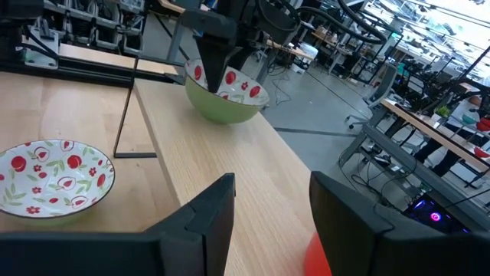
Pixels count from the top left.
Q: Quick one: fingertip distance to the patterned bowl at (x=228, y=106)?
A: 0.187 m.
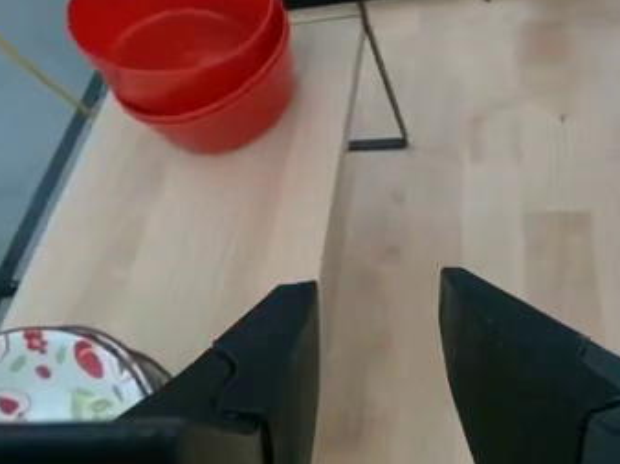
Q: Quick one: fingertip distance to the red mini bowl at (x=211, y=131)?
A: 0.260 m.
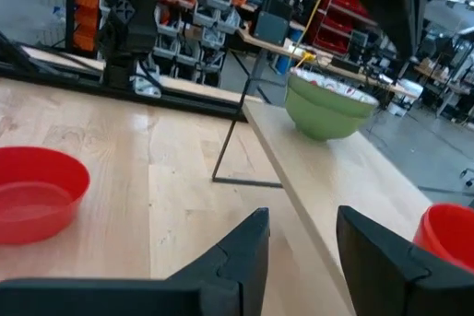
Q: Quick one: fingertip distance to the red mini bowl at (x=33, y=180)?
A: 0.380 m.
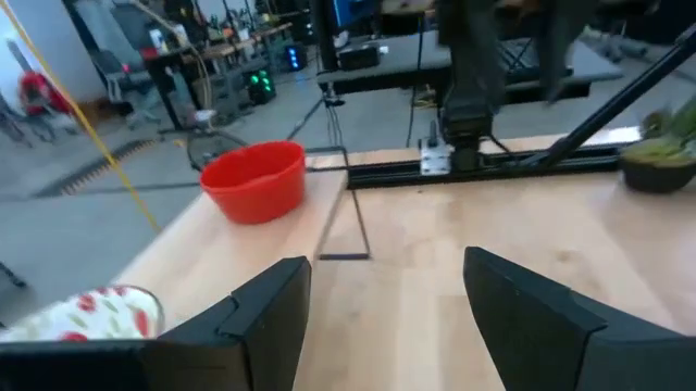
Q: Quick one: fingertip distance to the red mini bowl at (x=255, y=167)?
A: 0.358 m.
